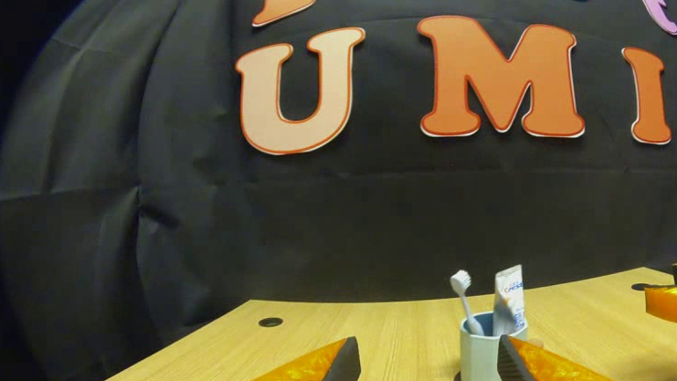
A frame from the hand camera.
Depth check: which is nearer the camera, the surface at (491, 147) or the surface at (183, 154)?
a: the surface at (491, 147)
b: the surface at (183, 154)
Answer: a
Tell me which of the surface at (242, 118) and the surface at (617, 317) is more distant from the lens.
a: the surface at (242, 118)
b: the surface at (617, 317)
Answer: a
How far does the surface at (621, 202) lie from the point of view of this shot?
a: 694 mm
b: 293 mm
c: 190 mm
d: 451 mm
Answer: d
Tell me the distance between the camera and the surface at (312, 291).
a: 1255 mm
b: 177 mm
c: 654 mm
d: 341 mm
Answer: c
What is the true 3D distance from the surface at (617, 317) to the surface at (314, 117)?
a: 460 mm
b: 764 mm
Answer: b
